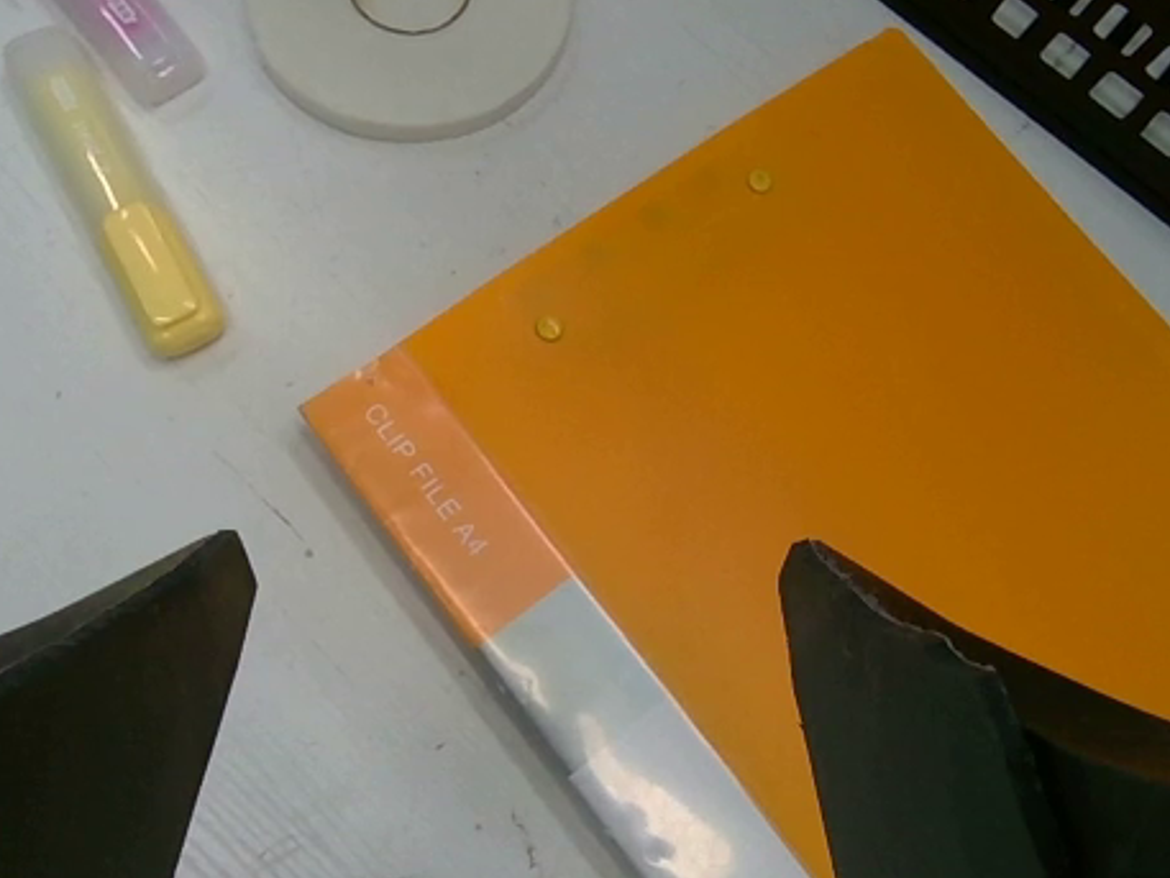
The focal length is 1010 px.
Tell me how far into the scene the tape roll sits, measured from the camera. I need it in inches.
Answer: 12.8 inches
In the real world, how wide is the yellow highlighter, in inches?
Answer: 1.0 inches
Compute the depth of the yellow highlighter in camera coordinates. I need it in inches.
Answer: 11.6 inches
